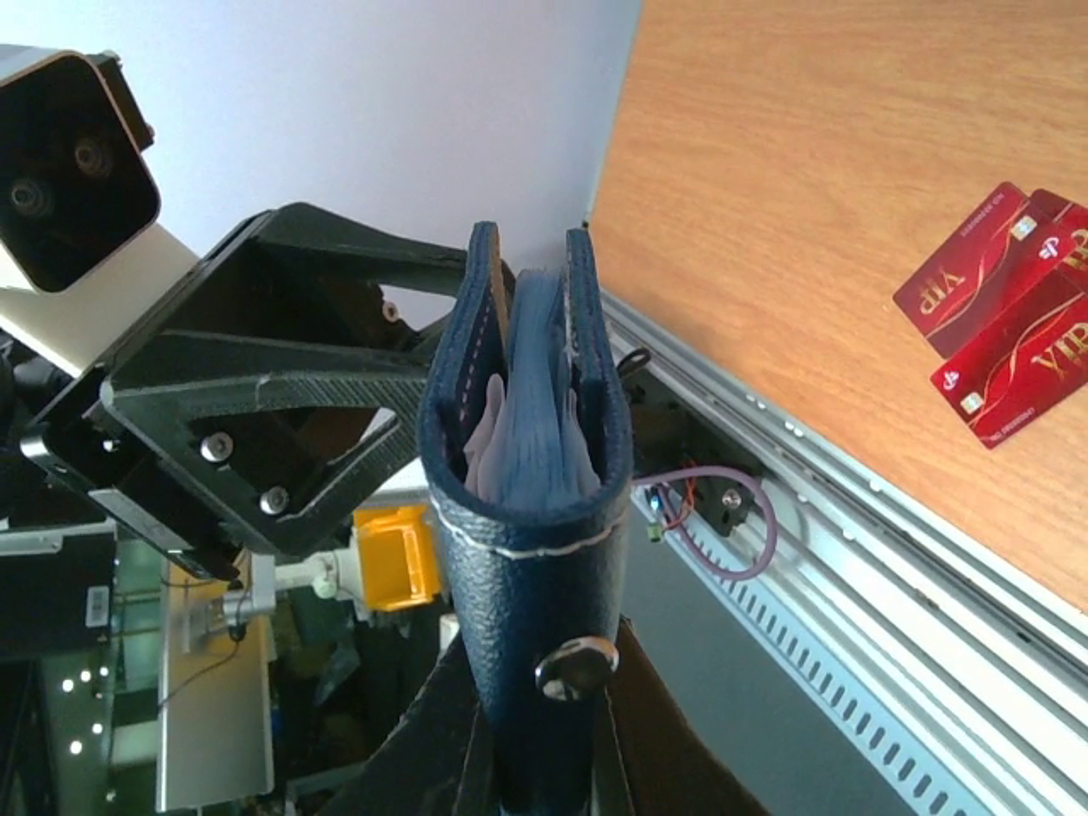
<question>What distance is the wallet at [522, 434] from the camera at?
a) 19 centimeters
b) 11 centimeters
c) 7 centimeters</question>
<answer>c)</answer>
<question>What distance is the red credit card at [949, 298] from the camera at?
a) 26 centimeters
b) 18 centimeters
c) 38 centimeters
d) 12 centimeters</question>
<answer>c)</answer>
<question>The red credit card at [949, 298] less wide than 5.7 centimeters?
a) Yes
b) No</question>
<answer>a)</answer>
